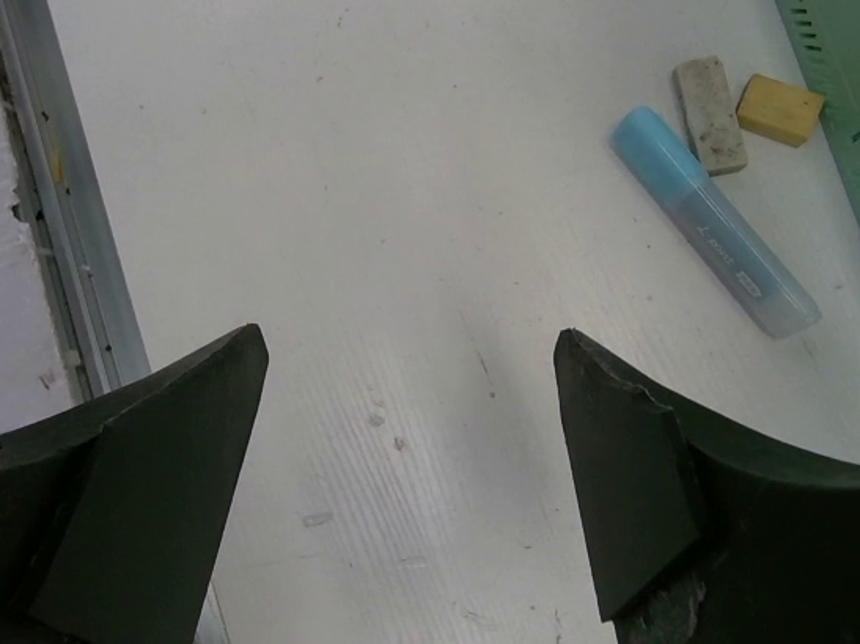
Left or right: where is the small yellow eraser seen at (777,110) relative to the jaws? right
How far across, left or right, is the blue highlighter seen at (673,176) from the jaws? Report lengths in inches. right by 4.3 inches
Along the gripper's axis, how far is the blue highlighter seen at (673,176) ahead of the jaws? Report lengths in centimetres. about 12.2 centimetres
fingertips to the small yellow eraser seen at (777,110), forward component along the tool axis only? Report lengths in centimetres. about 14.8 centimetres
